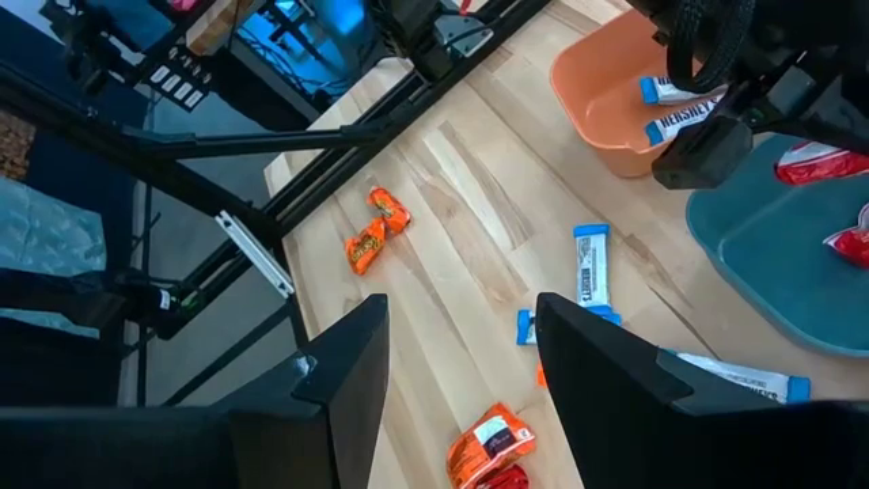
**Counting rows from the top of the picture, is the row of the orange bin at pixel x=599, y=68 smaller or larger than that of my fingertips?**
smaller

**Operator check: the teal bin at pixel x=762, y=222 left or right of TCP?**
right

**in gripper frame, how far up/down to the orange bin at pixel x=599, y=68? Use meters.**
0.066m up

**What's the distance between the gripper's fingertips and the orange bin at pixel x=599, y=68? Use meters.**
0.443m

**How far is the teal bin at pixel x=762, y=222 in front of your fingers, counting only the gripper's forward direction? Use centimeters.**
24.7cm

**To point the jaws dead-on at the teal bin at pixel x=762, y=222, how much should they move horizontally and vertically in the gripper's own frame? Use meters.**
0.261m right, then 0.054m down

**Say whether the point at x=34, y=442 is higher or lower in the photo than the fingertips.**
lower

